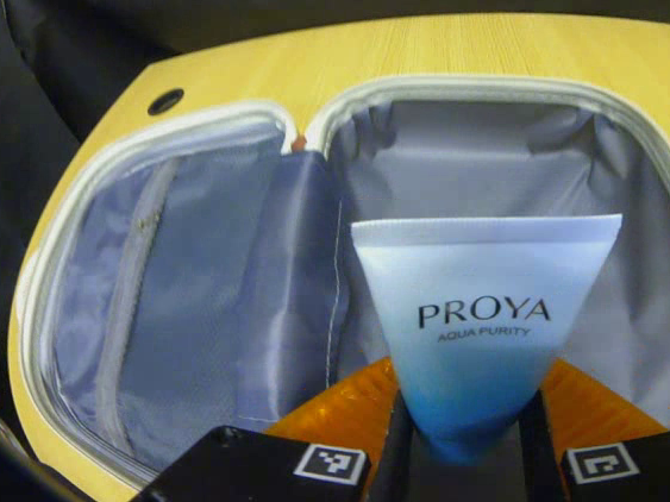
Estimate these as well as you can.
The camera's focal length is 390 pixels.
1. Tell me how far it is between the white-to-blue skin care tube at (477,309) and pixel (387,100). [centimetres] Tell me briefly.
Roughly 19.6 centimeters in a straight line.
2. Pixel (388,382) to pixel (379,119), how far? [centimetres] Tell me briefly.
Straight line: 18.8 centimeters.
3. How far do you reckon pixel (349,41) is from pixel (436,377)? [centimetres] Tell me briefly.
About 44.6 centimeters apart.
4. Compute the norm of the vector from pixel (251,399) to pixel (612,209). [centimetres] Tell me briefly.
Approximately 23.5 centimeters.
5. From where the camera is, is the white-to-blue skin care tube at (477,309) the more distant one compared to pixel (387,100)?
no
